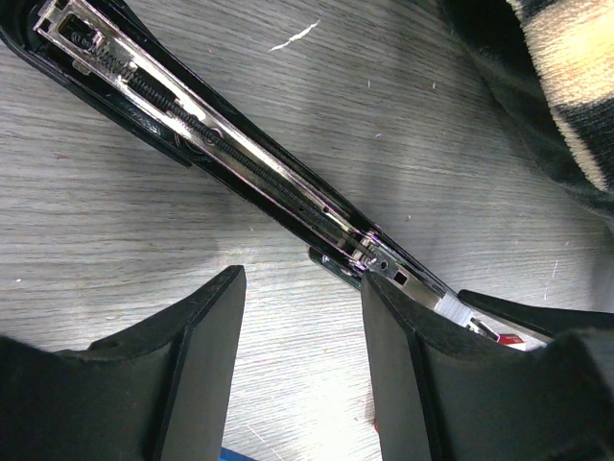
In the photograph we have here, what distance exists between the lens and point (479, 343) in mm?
77

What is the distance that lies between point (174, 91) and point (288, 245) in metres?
0.087

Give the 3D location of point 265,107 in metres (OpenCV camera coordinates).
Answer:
(-0.017, -0.050, 0.151)

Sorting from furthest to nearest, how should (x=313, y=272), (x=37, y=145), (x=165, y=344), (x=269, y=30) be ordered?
(x=313, y=272)
(x=269, y=30)
(x=37, y=145)
(x=165, y=344)

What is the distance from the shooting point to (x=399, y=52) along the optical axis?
176 millimetres

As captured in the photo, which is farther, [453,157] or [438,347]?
[453,157]

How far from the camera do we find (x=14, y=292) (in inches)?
4.95

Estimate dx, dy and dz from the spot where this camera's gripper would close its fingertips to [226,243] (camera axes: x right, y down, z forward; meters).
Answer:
(-0.032, -0.012, 0.011)

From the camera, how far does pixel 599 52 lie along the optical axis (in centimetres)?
10.9

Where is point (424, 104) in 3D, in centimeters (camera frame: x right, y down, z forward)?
(6.1, -6.6, 19.4)

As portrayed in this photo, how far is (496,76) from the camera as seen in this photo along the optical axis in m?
0.178

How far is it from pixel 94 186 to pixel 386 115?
0.431 feet

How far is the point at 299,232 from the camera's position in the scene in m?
0.154

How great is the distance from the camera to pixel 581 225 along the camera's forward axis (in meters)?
0.336

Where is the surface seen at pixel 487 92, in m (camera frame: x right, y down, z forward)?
(0.105, -0.081, 0.217)

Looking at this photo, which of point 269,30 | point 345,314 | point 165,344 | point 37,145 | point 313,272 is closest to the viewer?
point 165,344

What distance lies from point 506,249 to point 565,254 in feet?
0.335

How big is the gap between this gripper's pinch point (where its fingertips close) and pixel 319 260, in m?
0.038

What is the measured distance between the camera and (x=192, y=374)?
7.9 centimetres

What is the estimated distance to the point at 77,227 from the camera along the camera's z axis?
0.424 feet

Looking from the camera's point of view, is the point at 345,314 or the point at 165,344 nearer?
the point at 165,344

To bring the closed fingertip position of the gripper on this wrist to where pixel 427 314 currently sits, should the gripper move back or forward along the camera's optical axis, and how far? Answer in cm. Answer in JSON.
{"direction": "back", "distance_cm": 5.3}

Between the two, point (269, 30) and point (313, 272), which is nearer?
point (269, 30)

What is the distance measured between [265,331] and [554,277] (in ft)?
0.946

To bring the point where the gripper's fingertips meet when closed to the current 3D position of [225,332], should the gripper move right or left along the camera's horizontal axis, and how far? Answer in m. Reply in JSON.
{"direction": "left", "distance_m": 0.022}

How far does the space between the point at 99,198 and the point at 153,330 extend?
0.070m

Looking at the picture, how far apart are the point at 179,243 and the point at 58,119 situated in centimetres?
5.9
